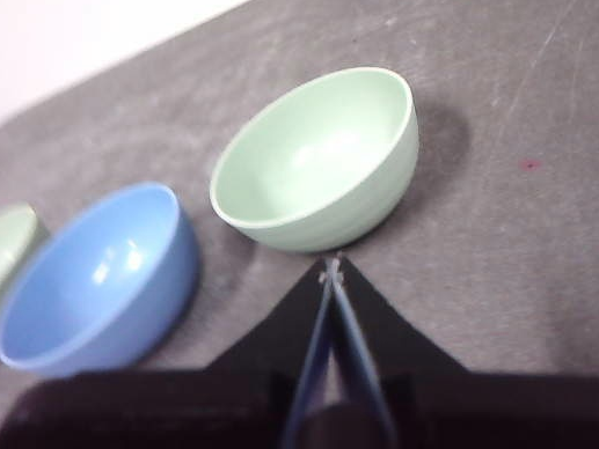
width of the green bowl at (318,161):
12 centimeters.
direct distance the blue bowl at (96,280)–the green bowl at (318,161):
19 centimeters.
